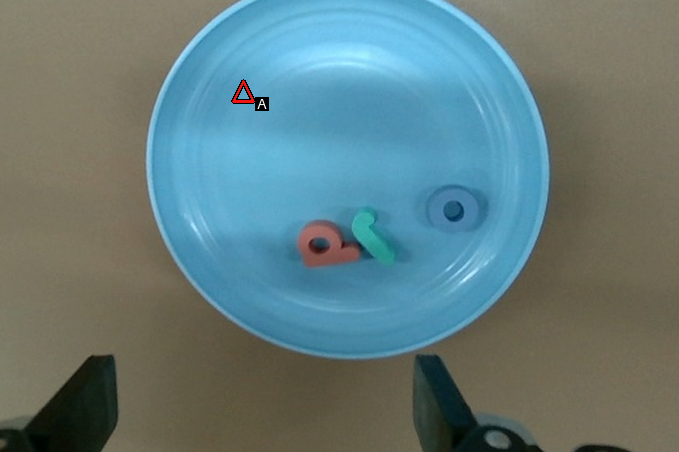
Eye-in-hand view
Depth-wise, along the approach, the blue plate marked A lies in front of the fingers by 10.7 centimeters.
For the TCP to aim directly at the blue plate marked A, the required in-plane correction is 1.9 centimeters left and 9.6 centimeters up.
